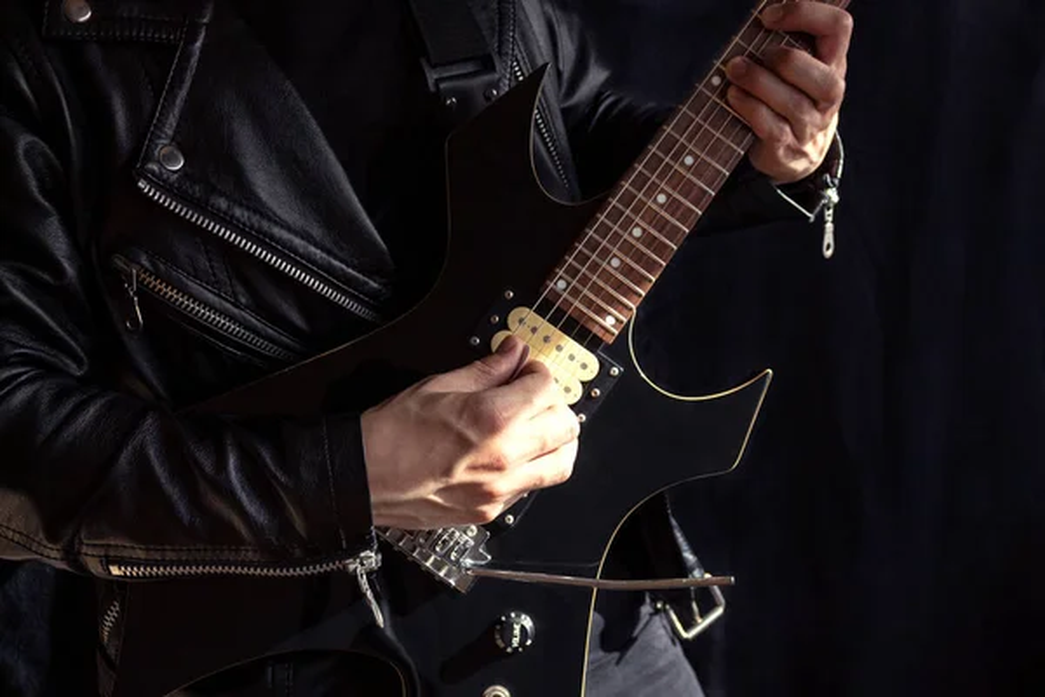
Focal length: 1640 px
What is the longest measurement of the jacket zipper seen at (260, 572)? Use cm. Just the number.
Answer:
16.8
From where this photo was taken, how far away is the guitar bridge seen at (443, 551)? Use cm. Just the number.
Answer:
110.4
